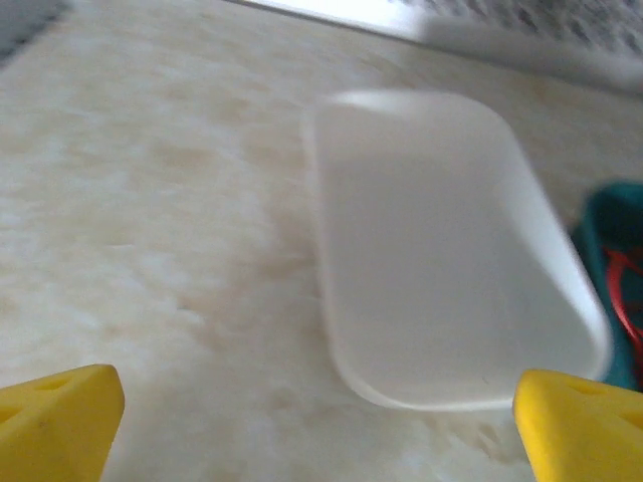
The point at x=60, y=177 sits 32.5 cm from the camera.
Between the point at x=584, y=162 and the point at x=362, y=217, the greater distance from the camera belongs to the point at x=584, y=162.
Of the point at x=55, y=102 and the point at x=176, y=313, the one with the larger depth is the point at x=55, y=102.
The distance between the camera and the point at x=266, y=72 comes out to 42.6 cm.
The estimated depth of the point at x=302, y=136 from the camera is 37.7 cm.
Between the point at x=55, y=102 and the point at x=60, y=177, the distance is 9.8 cm.
